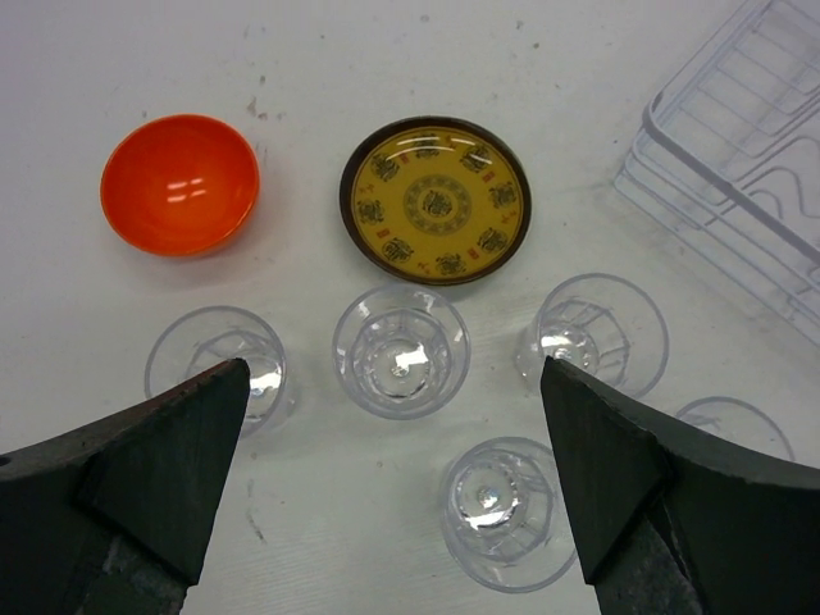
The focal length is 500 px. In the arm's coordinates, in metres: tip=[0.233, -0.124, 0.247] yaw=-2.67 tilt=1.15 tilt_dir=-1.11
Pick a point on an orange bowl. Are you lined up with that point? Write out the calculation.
Orange bowl: at (181, 180)
Where the gripper would land if it went straight down: (393, 440)
Offset right in the image ≈ -0.168 m
Offset up in the image ≈ 0.192 m
Image right, in the arm's axes = (cos(yaw), sin(yaw)) = (cos(-2.67), sin(-2.67)) = (-0.891, -0.454)
Image up, in the arm's axes = (-sin(yaw), cos(yaw)) = (0.454, -0.891)
Move = offset right × image right + offset up × image up = -0.168 × (-0.891, -0.454) + 0.192 × (0.454, -0.891) = (0.237, -0.095) m
New position = tip + move = (0.233, -0.124) + (0.237, -0.095) = (0.470, -0.219) m
Distance to move = √(0.237² + (-0.095)²) = 0.255 m
Lined up (within 0.02 m)? 0.255 ≥ 0.02, so no
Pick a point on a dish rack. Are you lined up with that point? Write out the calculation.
Dish rack: at (733, 160)
Where the gripper would land if it went straight down: (393, 440)
Offset right in the image ≈ 0.300 m
Offset up in the image ≈ 0.243 m
Image right, in the arm's axes = (cos(yaw), sin(yaw)) = (cos(-2.67), sin(-2.67)) = (-0.891, -0.454)
Image up, in the arm's axes = (-sin(yaw), cos(yaw)) = (0.454, -0.891)
Move = offset right × image right + offset up × image up = 0.300 × (-0.891, -0.454) + 0.243 × (0.454, -0.891) = (-0.157, -0.353) m
New position = tip + move = (0.233, -0.124) + (-0.157, -0.353) = (0.076, -0.477) m
Distance to move = √((-0.157)² + (-0.353)²) = 0.386 m
Lined up (within 0.02 m)? 0.386 ≥ 0.02, so no
